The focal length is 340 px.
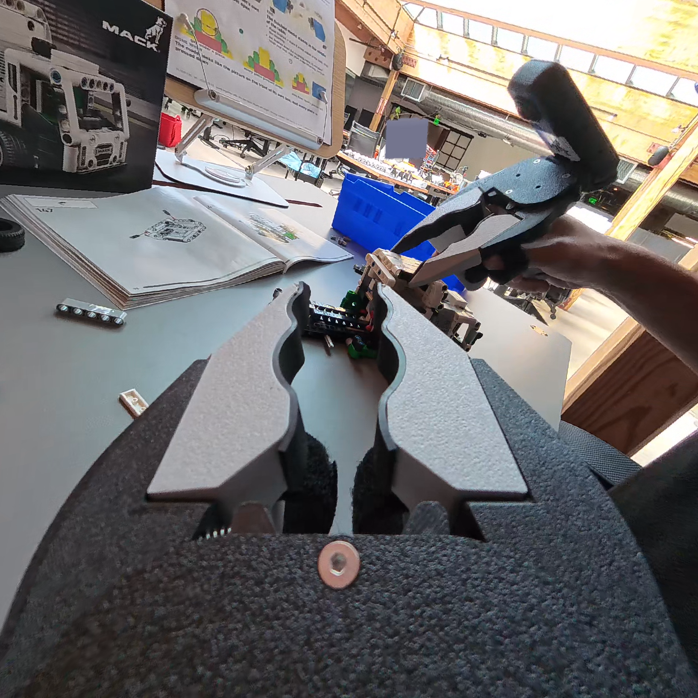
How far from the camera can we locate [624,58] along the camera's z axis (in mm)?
3858

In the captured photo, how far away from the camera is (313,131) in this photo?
0.571 m

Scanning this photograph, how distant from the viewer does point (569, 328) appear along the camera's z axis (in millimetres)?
4112

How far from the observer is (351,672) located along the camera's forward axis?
0.043 meters

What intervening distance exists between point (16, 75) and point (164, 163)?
0.280m

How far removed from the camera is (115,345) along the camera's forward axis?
21.8 centimetres

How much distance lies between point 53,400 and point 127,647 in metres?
0.181

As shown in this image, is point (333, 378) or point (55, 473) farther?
point (333, 378)

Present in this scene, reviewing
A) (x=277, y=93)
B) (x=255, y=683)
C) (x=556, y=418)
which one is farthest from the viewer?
(x=277, y=93)

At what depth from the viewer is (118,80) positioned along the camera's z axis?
0.327 metres

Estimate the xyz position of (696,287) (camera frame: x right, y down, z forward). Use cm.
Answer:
(30.8, -5.6, 30.6)

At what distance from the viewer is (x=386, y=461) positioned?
0.255 feet

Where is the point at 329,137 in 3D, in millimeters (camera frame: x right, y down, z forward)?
(-35, -387, 600)

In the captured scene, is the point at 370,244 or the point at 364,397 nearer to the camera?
the point at 364,397

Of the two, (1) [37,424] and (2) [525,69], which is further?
(2) [525,69]

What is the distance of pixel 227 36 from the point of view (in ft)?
1.461

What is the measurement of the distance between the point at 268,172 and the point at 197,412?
505.8cm

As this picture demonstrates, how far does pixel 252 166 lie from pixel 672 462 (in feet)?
2.412

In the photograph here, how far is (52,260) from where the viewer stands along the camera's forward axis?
0.256 metres

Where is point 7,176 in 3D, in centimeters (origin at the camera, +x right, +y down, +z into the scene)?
(-32.1, -16.3, 30.7)

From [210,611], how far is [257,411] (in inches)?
1.52

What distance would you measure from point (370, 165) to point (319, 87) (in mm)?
3179

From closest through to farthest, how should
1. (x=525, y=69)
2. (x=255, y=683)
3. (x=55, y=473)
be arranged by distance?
(x=255, y=683) < (x=55, y=473) < (x=525, y=69)
